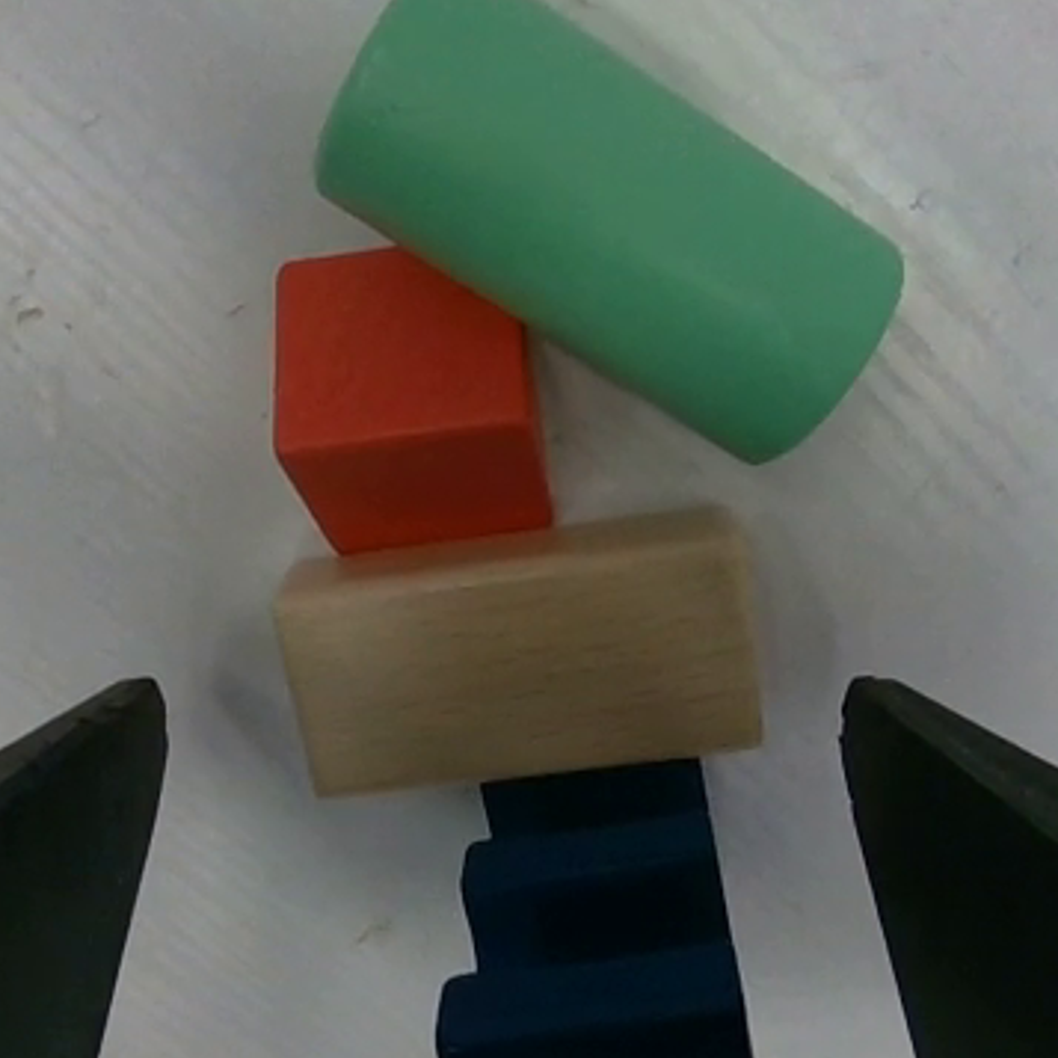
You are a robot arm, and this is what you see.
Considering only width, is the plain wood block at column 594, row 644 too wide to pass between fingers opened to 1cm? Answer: Yep.
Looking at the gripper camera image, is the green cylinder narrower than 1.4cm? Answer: Nope.
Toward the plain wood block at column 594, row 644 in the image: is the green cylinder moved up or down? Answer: Down.
